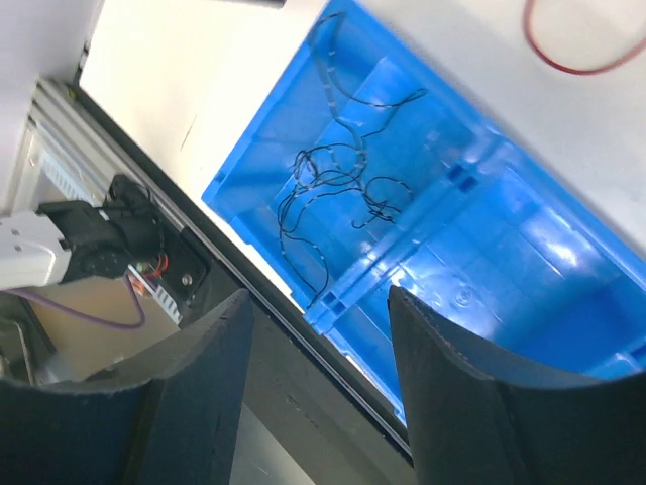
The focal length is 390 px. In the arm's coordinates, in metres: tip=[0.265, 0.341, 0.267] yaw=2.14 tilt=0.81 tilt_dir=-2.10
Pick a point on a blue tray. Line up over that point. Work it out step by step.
Blue tray: at (440, 211)
Going straight down, the gripper lands at: (412, 239)
Offset right in the picture ~ 0.018 m
Offset up in the picture ~ 0.019 m
Picture right, in the arm's axes = (cos(yaw), sin(yaw)) = (cos(2.14), sin(2.14)) = (-0.539, 0.842)
Picture up, in the arm's axes = (-sin(yaw), cos(yaw)) = (-0.842, -0.539)
Move = offset right * picture right + offset up * picture up = 0.018 * (-0.539, 0.842) + 0.019 * (-0.842, -0.539) = (-0.026, 0.005) m
New position = tip + move = (0.265, 0.341) + (-0.026, 0.005) = (0.239, 0.346) m
Distance to move = sqrt((-0.026)**2 + 0.005**2) = 0.026 m
Lined up to begin with (within 0.02 m)? 0.026 >= 0.02, so no
